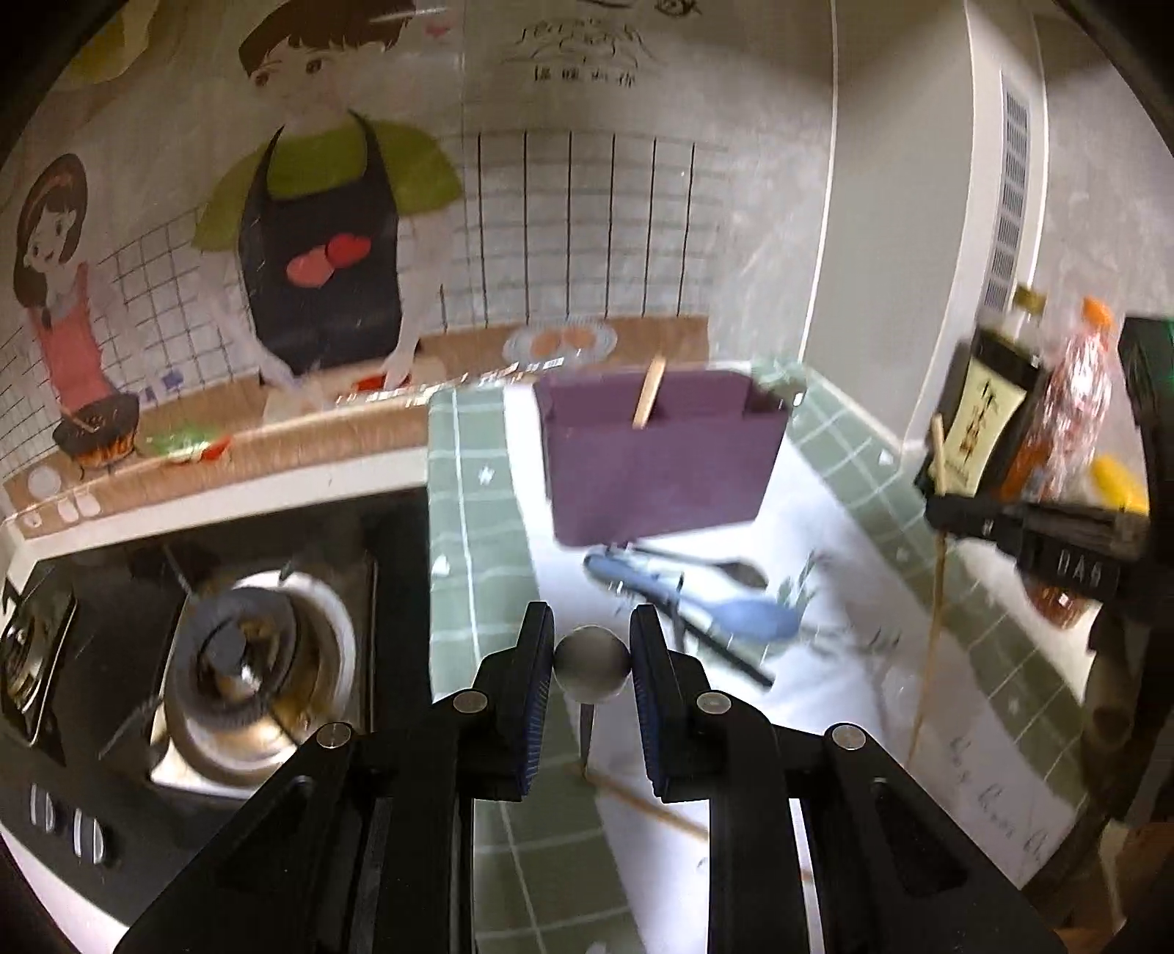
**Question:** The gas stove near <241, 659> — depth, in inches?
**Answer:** 8.4 inches

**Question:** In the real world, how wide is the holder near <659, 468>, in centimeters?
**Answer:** 12.8 centimeters

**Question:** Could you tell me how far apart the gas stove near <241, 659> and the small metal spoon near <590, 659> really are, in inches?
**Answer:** 10.0 inches

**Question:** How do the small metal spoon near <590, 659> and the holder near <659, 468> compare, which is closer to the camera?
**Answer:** The small metal spoon

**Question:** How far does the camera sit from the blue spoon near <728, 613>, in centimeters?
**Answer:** 30.3 centimeters

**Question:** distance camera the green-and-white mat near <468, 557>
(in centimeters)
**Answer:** 33.5 centimeters

